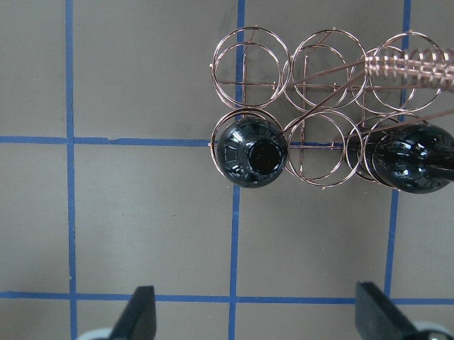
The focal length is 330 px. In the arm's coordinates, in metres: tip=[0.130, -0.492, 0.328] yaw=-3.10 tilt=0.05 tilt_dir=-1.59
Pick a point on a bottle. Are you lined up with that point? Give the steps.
Bottle: pixel (251, 151)
Where the gripper would land: (237, 199)
Offset right in the picture ≈ 0.005 m
Offset up in the picture ≈ 0.068 m
Picture right, in the arm's axes = (cos(yaw), sin(yaw)) = (cos(-3.10), sin(-3.10)) = (-0.999, -0.042)
Picture up, in the arm's axes = (-sin(yaw), cos(yaw)) = (0.042, -0.999)
Move = offset right × picture right + offset up × picture up = 0.005 × (-0.999, -0.042) + 0.068 × (0.042, -0.999) = (-0.002, -0.068) m
Goal = tip + move = (0.130, -0.492) + (-0.002, -0.068) = (0.128, -0.560) m
Distance to move = √((-0.002)² + (-0.068)²) = 0.068 m
Lined up (within 0.02 m)? 0.068 ≥ 0.02, so no
